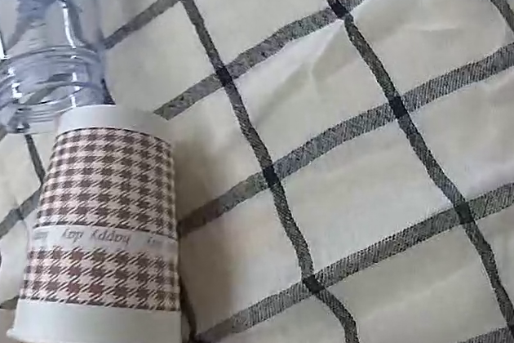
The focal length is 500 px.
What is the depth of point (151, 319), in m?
0.18
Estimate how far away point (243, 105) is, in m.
0.21
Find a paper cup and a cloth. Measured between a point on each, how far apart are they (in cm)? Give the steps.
Paper cup: pixel (99, 288), depth: about 17.3 cm
Cloth: pixel (443, 144), depth: about 17.2 cm
Difference in the image plane: about 13.7 cm
Depth difference = 17.3 - 17.2 = 0.1 cm
Distance = sqrt(difference in the image plane^2 + depth difference^2) = sqrt(13.7^2 + 0.1^2) = 13.7 cm
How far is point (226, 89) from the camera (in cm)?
21.7
